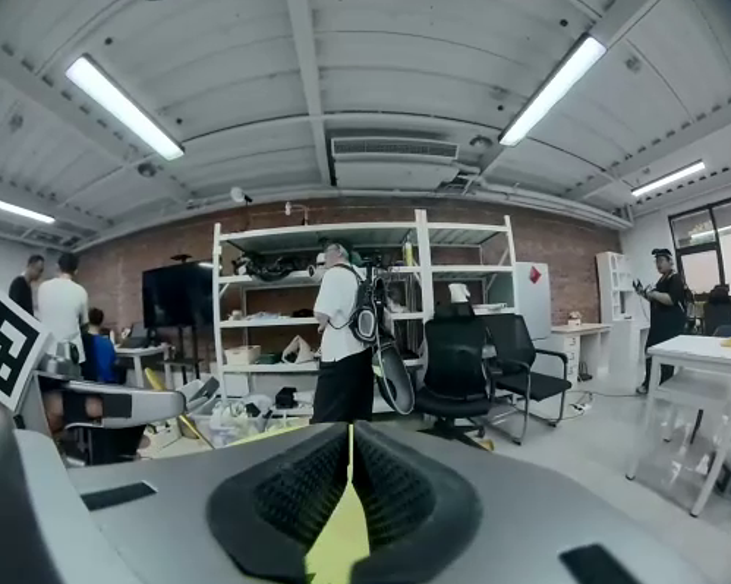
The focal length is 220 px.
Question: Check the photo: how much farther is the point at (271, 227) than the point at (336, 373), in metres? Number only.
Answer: 1.58

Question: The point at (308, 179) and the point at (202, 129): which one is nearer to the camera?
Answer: point at (202, 129)

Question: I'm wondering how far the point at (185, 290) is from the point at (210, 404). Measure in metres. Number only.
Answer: 1.41

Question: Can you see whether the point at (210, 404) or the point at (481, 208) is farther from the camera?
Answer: point at (481, 208)

